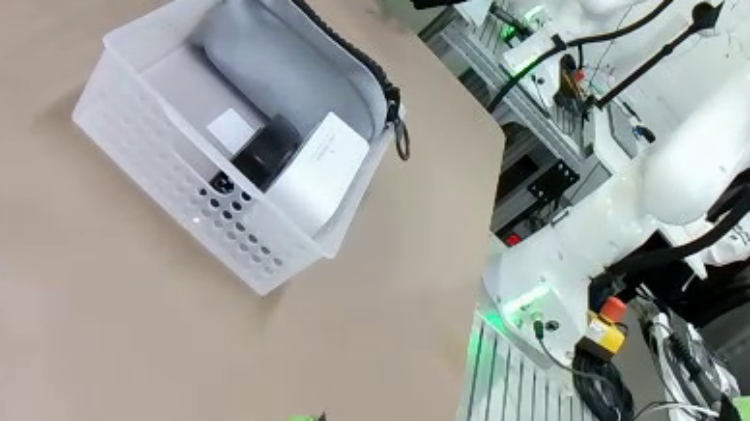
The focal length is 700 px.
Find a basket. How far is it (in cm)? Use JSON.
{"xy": [151, 101], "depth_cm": 41.6}
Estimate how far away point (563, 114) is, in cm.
209.5
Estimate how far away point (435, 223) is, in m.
0.780
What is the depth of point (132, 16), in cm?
55.7
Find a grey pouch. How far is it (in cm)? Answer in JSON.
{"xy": [263, 35], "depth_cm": 59.9}
